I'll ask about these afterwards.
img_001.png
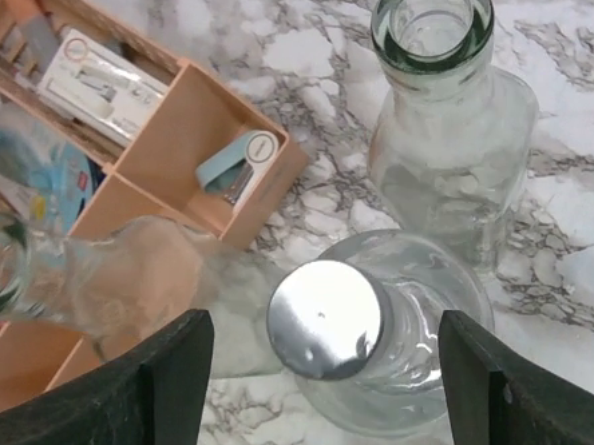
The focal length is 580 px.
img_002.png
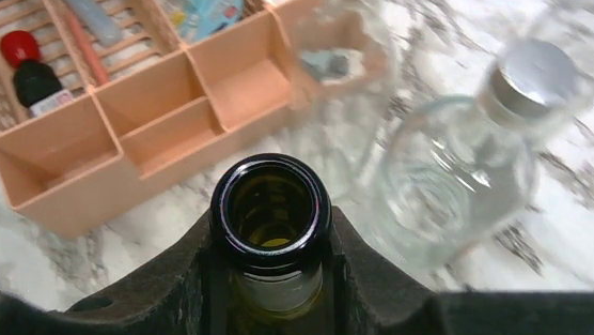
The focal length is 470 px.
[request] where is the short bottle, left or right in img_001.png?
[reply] left
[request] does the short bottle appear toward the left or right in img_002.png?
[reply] right
